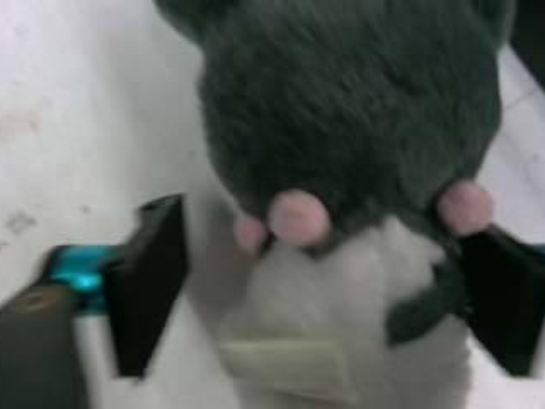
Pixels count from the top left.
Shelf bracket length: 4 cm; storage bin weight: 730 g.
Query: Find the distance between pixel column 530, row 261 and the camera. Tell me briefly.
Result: 6.4 centimeters, roughly.
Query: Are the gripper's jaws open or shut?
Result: The jaws are open, with one on each side of the toy.
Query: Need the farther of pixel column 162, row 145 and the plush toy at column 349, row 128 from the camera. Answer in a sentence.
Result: I'd go with pixel column 162, row 145.
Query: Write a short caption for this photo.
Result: Plush toy on a pale surface
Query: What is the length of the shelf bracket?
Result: 4 cm
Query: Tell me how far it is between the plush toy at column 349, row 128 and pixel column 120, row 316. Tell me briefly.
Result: About 4.9 centimeters, straight-line.
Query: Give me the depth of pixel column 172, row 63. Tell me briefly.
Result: 10.9 centimeters or so.
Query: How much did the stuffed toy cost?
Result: I can't tell its price from the photo.
